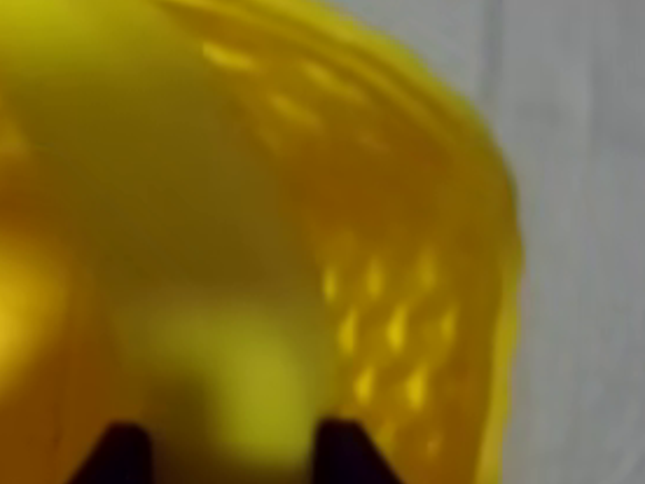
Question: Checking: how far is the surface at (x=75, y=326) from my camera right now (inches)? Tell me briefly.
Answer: The surface at (x=75, y=326) appears at a camera distance of 10.3 inches.

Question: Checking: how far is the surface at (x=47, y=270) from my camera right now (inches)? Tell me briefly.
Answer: The surface at (x=47, y=270) appears at a camera distance of 10.2 inches.

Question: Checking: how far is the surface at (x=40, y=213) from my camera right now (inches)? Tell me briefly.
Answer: The surface at (x=40, y=213) appears at a camera distance of 10.3 inches.

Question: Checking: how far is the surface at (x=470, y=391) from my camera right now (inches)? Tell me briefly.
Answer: The surface at (x=470, y=391) appears at a camera distance of 8.0 inches.

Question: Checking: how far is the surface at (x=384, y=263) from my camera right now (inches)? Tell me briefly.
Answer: The surface at (x=384, y=263) appears at a camera distance of 9.0 inches.

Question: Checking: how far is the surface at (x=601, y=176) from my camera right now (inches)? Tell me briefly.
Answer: The surface at (x=601, y=176) appears at a camera distance of 12.8 inches.

